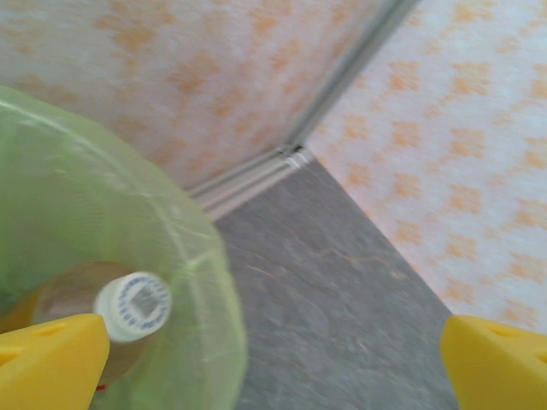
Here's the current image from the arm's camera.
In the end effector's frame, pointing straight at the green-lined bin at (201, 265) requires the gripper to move down.
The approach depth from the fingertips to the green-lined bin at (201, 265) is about 0.064 m.
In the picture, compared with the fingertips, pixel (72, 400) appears lower.
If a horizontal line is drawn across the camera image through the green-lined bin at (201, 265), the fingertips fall below it.
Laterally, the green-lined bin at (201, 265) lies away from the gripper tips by 0.035 m left.
